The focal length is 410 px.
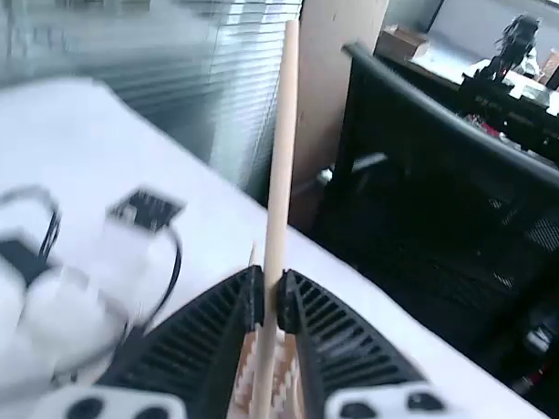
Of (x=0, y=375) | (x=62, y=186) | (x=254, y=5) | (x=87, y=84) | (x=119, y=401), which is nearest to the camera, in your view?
(x=119, y=401)

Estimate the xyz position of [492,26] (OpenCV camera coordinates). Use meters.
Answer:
(1.036, -0.888, 1.982)

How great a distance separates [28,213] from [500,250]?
0.651 m

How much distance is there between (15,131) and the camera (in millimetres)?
571

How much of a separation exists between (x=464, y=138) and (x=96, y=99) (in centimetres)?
56.8

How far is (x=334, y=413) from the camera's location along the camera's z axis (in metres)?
0.072

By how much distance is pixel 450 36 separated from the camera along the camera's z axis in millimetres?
2103

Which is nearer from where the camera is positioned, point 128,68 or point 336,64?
point 128,68

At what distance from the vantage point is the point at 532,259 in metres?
0.609

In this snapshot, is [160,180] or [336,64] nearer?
[160,180]

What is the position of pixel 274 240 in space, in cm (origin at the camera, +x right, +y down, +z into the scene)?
(-0.2, 1.0, 13.4)

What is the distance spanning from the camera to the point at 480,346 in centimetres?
72.9

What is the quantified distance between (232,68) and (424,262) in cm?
65.8

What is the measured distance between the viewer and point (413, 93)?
0.577 m

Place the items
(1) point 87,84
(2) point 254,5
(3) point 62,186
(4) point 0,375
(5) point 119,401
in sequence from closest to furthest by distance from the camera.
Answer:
(5) point 119,401
(4) point 0,375
(3) point 62,186
(1) point 87,84
(2) point 254,5

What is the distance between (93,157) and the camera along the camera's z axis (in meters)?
0.571

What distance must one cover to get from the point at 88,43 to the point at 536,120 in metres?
1.215

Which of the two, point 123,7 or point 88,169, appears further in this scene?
point 123,7

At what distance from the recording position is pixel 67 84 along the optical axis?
0.693 metres

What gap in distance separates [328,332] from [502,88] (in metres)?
1.366

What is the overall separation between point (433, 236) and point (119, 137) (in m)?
0.532

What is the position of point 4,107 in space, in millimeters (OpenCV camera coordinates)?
(-397, -147, 603)

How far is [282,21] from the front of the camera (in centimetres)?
106.7
